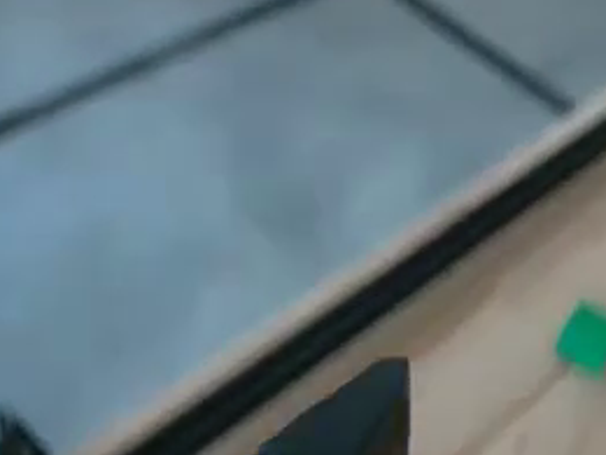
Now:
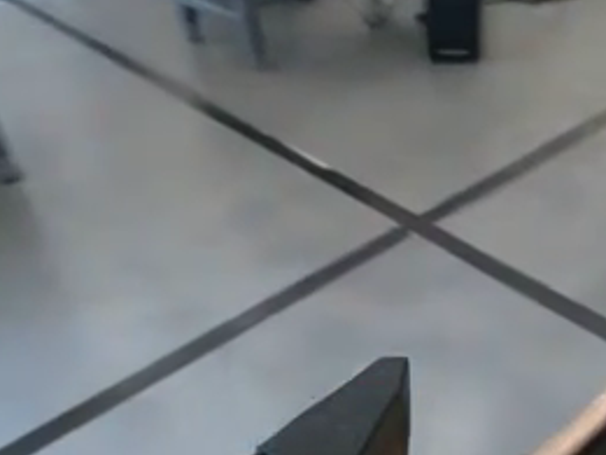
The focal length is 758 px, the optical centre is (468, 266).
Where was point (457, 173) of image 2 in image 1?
out of view
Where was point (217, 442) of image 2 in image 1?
[142, 173]
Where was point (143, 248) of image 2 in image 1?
out of view
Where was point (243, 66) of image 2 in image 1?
out of view
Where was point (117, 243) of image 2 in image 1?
out of view
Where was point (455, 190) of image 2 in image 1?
out of view
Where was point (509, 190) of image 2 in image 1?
out of view
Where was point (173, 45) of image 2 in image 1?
out of view
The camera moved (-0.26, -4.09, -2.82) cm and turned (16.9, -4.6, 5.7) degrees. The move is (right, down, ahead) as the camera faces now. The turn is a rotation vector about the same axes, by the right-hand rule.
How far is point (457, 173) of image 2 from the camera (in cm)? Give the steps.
Same point in image 1: out of view, so can't triangulate
Depth by eye ≈ 270.6 cm
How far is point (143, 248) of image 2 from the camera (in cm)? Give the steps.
Same point in image 1: out of view, so can't triangulate
Depth by eye ≈ 239.2 cm
